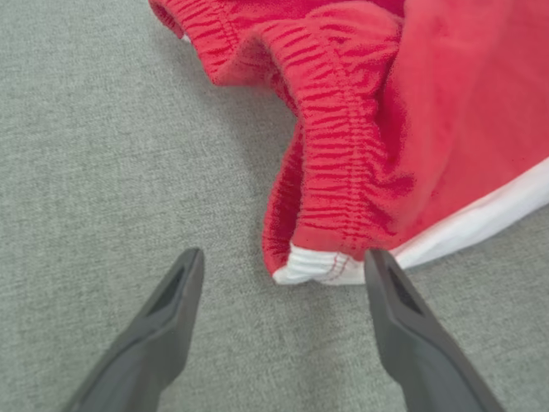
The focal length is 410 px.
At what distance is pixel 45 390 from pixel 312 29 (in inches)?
5.00

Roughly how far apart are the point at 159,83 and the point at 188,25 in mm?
29

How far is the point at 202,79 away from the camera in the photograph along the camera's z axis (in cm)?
17.3

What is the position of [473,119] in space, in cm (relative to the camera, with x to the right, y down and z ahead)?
(7.0, -3.1, 14.3)

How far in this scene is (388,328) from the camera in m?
0.08

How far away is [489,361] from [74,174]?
15.1 cm

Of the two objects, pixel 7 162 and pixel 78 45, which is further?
pixel 78 45

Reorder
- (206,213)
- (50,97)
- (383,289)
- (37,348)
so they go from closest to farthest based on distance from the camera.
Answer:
(383,289)
(37,348)
(206,213)
(50,97)

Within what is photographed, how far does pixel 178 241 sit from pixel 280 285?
0.119 feet

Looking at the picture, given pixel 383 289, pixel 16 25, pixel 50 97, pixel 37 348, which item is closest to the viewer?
pixel 383 289

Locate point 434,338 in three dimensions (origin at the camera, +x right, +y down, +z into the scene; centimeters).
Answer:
(2.9, 2.4, 7.2)

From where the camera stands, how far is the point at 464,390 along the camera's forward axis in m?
0.06

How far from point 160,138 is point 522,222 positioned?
0.455ft

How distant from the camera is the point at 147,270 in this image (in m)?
0.13

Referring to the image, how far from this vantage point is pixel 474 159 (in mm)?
140

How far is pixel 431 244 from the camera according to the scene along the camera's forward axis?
126 millimetres

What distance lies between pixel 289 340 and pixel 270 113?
0.291 ft

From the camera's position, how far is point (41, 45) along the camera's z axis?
0.18 m

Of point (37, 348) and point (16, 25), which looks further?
point (16, 25)

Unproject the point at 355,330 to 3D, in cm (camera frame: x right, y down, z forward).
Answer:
(2.5, 3.8, 12.3)

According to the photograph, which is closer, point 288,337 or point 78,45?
point 288,337

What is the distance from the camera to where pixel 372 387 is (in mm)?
117

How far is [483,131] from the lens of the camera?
0.14 meters
